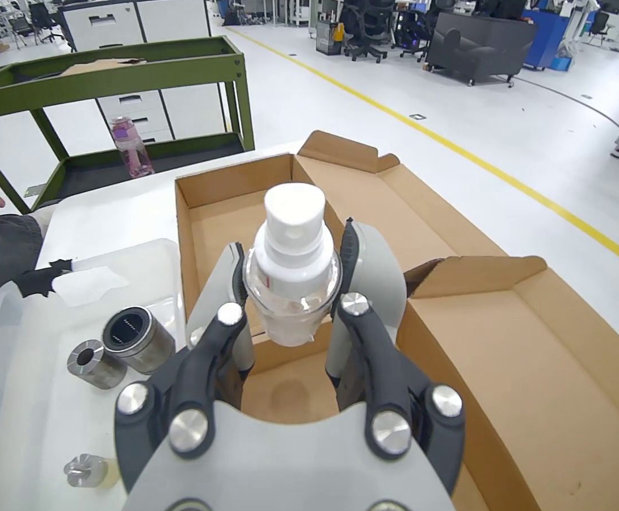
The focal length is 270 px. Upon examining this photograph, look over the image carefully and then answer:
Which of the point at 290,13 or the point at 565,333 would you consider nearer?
the point at 565,333

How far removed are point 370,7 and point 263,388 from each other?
4.61 meters

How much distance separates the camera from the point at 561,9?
2974mm

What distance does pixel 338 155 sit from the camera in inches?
20.60

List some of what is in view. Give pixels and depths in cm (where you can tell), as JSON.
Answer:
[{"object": "clear collar", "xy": [291, 263]}, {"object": "pink bottle", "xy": [130, 146], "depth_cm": 76.8}, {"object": "green cart", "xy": [92, 85], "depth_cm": 52.8}]

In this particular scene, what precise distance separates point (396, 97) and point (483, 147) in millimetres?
1101

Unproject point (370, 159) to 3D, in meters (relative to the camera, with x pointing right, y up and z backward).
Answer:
(0.125, 0.202, -0.559)

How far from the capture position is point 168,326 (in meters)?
0.35

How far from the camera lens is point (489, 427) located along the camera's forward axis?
0.700 feet

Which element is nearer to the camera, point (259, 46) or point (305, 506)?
point (305, 506)

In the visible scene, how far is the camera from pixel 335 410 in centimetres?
28.0

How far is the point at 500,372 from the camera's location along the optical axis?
0.25m

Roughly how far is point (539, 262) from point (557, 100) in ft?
12.63

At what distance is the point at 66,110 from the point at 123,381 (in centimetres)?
353.8

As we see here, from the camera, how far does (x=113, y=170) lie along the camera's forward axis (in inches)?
36.71

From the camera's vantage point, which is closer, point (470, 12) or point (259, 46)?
point (470, 12)

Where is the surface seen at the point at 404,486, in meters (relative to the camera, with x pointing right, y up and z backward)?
(0.018, -0.044, -0.051)

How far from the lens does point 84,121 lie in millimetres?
2297
